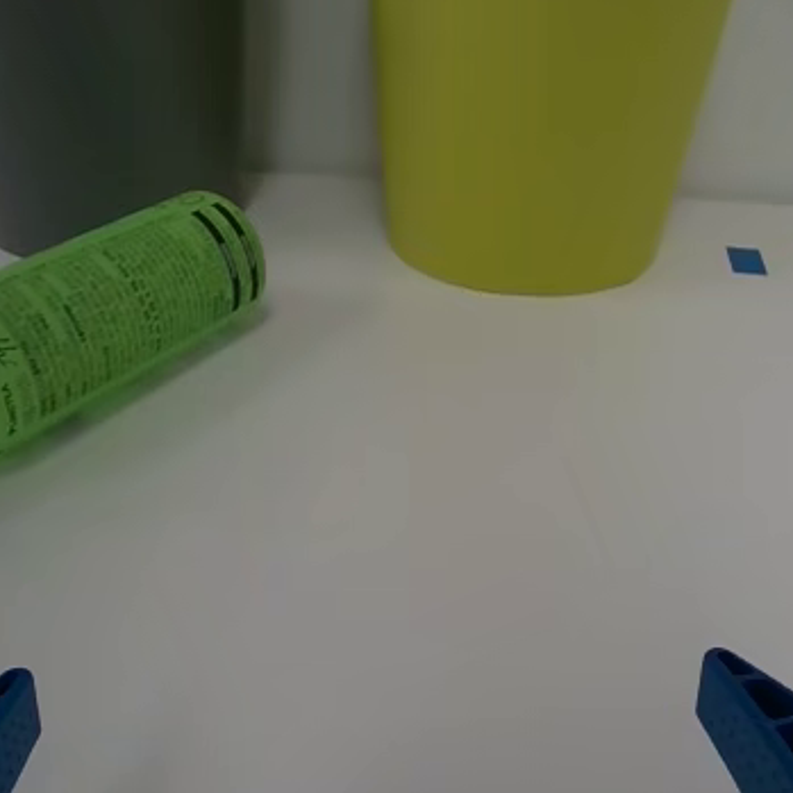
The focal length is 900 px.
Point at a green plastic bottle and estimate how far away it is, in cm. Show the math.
Position in the image: (3, 362)
Opposite edges: (2, 268), (66, 416)
Size in pixels = sqrt((66 - 2)**2 + (416 - 268)**2) = 161 px
True size ~ 6.1 cm
Depth = focal length * true size / size in pixels = 900 * 6.1 / 161 = 34.1 cm
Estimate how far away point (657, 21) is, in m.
0.39
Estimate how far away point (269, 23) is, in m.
0.58
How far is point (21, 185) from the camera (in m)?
0.47
